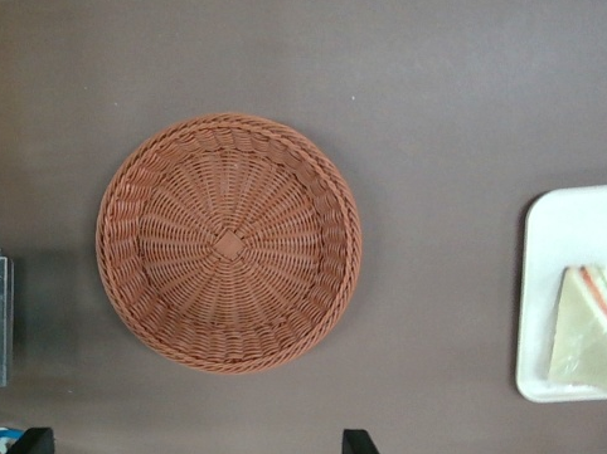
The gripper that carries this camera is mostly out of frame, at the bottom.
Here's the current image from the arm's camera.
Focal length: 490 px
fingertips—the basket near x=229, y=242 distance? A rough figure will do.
424 mm
